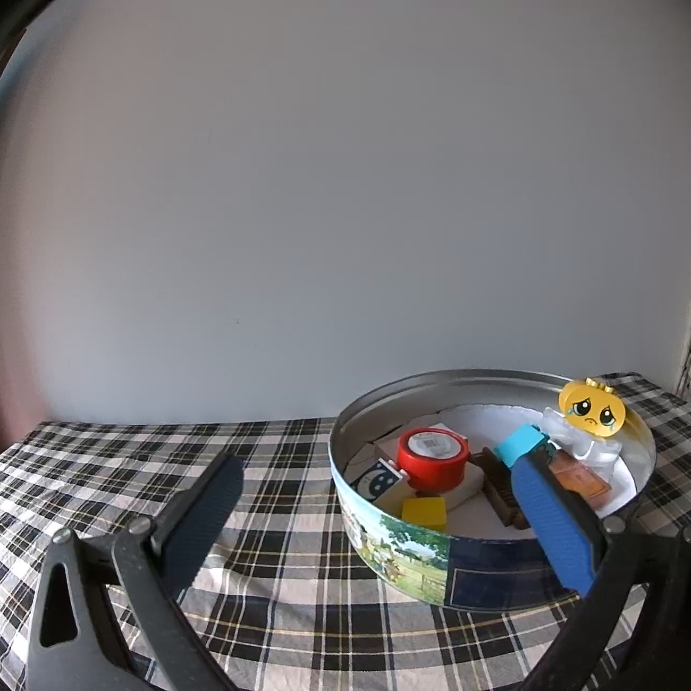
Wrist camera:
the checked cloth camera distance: 12.2 inches.
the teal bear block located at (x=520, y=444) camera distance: 9.4 inches.
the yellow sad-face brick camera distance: 8.7 inches.
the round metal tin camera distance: 5.5 inches.
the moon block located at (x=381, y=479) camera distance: 8.5 inches.
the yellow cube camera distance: 7.8 inches.
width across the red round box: 2.0 inches.
